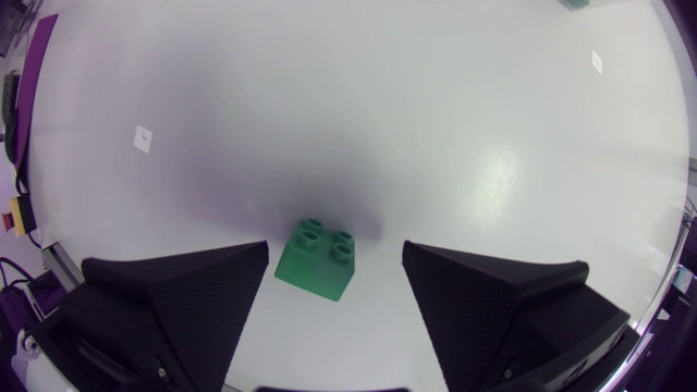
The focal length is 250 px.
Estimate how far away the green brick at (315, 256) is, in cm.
10.5
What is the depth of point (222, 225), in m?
0.134
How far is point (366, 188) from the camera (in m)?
0.125
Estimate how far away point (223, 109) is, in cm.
12.1
